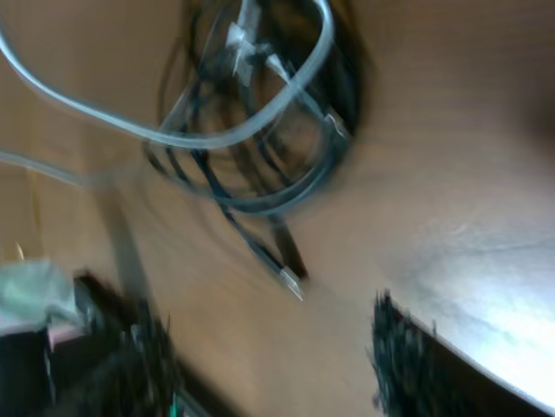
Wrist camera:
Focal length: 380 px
For the spot at pixel (306, 159) versus the spot at pixel (81, 209), the deeper object is the spot at pixel (81, 209).
The camera depth at the spot at pixel (378, 155) is 18 cm.
Comparing how far the spot at pixel (525, 255) and the spot at pixel (42, 284) are from the camera, the farther is the spot at pixel (42, 284).
Of the two, the spot at pixel (550, 153) and the spot at pixel (391, 250), the one nearest the camera is the spot at pixel (550, 153).
